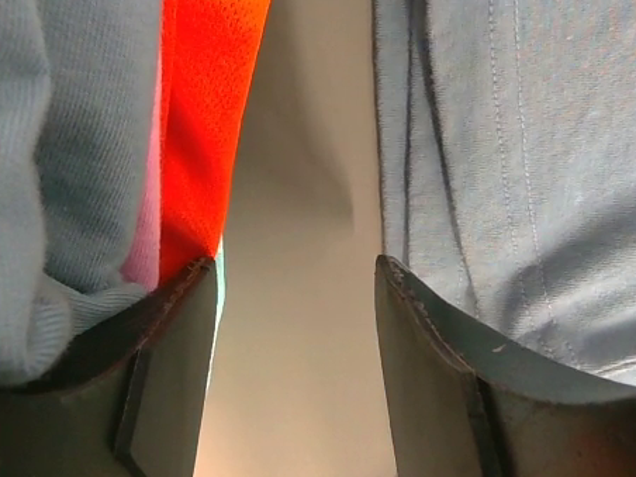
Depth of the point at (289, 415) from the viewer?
Roughly 220 mm.

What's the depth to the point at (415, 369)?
Roughly 100 mm.

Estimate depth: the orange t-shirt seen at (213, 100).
Roughly 113 mm.

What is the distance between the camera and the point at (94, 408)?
Roughly 64 mm.

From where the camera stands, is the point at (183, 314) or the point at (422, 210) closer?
The point at (183, 314).

